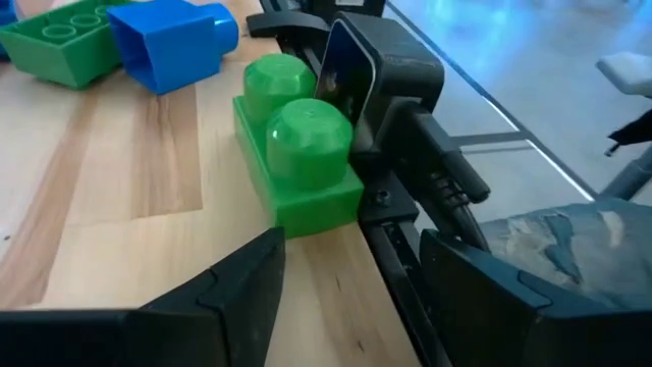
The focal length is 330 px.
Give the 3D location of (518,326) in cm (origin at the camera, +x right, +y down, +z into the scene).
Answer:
(3.6, 2.7, 6.2)

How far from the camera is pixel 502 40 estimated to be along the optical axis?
2.639 m

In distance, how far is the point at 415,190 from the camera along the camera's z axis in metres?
0.106

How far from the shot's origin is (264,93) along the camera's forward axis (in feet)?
0.358

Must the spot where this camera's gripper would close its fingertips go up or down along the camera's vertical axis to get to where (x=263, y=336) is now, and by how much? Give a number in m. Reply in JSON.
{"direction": "down", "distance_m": 0.019}

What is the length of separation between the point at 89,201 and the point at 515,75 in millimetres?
2628

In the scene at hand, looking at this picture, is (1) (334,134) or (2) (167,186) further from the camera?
(2) (167,186)

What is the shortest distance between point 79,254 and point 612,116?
2681 millimetres

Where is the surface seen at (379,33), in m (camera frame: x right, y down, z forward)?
(0.017, -0.051, 0.109)

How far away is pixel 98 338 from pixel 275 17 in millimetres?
227

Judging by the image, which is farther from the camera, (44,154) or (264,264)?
(44,154)

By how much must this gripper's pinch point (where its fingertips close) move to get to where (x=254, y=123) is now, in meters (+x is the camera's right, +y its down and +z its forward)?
(-0.036, -0.041, 0.007)

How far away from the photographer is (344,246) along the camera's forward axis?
114mm

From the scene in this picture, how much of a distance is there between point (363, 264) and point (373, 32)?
0.253 ft

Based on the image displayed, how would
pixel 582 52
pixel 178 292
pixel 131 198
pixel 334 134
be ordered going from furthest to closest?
pixel 582 52, pixel 131 198, pixel 334 134, pixel 178 292

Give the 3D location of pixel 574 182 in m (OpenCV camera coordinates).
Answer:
(1.137, -0.017, 1.511)

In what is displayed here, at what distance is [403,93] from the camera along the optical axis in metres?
0.103

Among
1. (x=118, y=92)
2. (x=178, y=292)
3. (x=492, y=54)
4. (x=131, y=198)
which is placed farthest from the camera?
(x=492, y=54)

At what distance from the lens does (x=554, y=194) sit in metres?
1.425

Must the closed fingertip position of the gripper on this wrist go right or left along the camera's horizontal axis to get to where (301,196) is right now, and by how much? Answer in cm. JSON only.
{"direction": "left", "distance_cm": 1.8}

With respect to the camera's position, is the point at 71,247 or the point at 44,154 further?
the point at 44,154

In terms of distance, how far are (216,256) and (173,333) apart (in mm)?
64

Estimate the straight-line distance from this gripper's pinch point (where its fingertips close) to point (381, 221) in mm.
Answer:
16

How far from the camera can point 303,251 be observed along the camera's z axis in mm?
110

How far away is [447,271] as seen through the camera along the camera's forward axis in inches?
3.47

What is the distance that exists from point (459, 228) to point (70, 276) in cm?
11.2

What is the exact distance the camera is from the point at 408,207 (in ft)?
0.405
